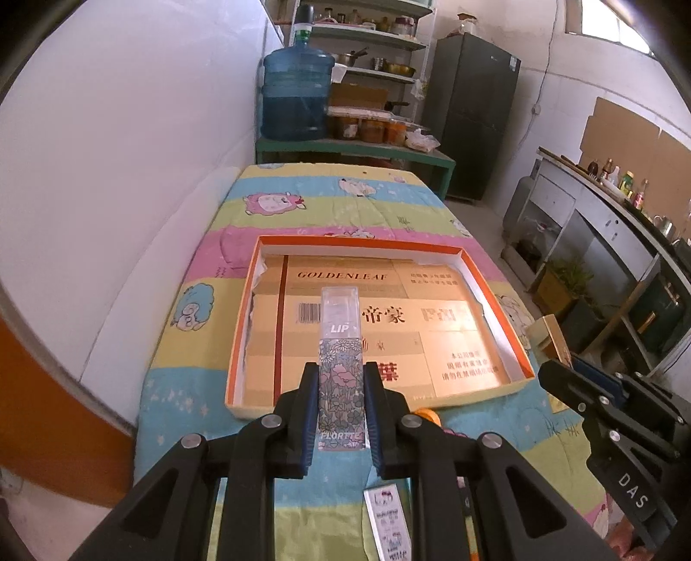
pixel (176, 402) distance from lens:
19.6 centimetres
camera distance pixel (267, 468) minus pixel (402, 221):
-41.3 centimetres
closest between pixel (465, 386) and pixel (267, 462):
Pixel (267, 462)
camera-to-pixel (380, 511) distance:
15.1 centimetres
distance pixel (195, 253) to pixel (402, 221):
36.7 centimetres
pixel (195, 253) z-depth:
36.3 centimetres
